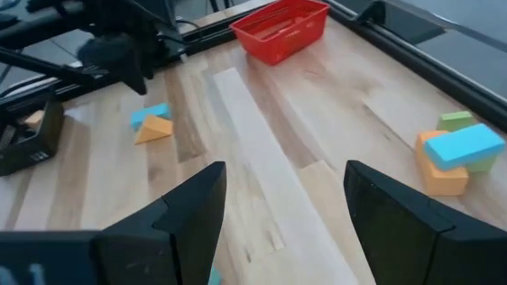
<question>If I poke the cyan cube seen at (470, 144) on its left side, will it slide toward the centre of the photo?</question>
<answer>no</answer>
<question>After the wrist spins the camera 360 degrees about its viewing axis, where does the orange block seen at (156, 128) appear, right or left?</question>
<answer>left</answer>
<question>If I push the green block seen at (456, 121) from its left side, will it move away from the centre or toward the centre of the photo?</question>
<answer>away from the centre</answer>
<question>Does nudging the cyan cube seen at (470, 144) on its right side, as the camera sees it, move it farther or closer, relative to the orange block seen at (156, 128)?</question>
<answer>closer</answer>
<question>Suppose two grippers wait at opposite side edges of the image. Which one, right or left, has the longer reach to the green block seen at (456, 121)?</question>
<answer>left</answer>
